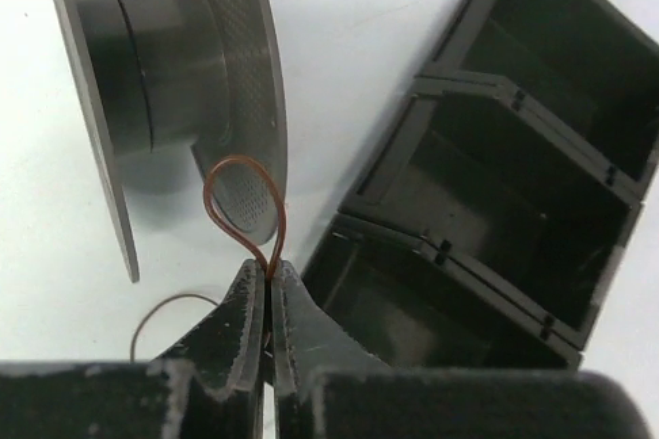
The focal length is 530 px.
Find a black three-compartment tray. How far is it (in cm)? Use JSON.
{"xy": [494, 206], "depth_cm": 43.0}
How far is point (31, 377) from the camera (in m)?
0.034
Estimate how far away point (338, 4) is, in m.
0.418
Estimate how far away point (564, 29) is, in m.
0.421
